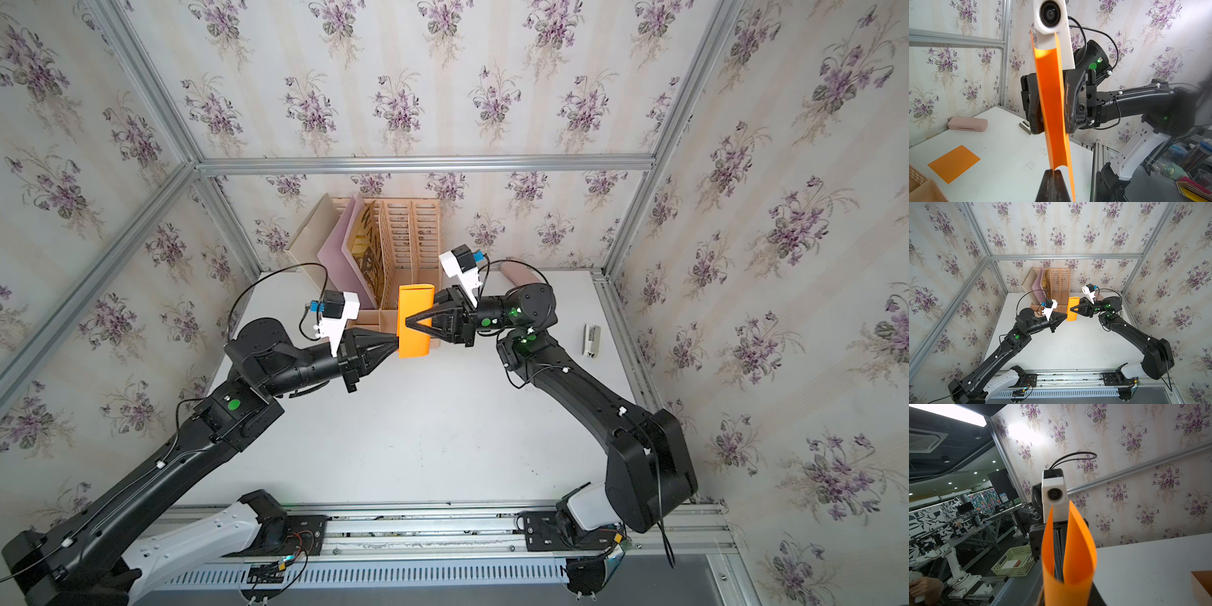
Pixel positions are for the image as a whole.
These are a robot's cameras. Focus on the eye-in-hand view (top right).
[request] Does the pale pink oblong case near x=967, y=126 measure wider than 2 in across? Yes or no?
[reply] Yes
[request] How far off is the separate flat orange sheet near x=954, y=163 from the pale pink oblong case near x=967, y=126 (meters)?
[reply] 0.186 m
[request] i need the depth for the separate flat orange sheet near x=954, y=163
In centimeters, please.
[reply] 46.3 cm
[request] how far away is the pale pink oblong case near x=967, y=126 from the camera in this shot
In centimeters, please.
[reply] 60.4 cm
